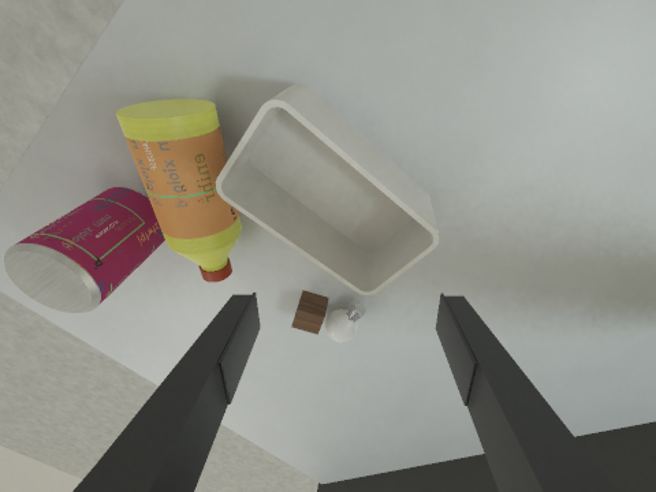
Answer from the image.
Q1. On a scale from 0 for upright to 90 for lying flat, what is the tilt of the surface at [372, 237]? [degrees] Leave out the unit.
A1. 90

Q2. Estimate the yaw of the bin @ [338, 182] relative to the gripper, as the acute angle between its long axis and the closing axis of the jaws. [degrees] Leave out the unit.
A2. 39

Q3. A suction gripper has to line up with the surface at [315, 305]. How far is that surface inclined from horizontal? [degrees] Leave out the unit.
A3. 90

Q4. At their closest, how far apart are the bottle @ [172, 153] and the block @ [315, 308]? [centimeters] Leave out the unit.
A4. 8.1

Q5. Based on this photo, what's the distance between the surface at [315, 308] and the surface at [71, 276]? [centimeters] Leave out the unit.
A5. 21.9

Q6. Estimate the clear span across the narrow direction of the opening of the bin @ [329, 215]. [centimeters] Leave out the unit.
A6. 8.3

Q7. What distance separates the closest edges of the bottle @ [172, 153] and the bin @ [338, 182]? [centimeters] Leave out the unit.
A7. 0.7

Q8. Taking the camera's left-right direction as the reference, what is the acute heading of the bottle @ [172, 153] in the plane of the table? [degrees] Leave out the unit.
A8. 88

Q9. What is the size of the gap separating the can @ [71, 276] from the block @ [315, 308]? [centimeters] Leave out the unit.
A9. 16.1

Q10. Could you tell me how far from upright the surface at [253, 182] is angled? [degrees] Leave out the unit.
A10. 0

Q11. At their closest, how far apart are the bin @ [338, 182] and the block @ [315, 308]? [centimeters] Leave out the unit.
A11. 8.3

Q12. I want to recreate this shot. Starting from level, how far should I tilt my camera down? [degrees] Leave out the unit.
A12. 54

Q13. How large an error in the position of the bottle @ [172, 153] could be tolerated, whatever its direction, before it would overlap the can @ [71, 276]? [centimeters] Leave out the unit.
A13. 2.6

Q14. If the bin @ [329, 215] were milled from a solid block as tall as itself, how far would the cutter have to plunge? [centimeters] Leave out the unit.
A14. 6.2

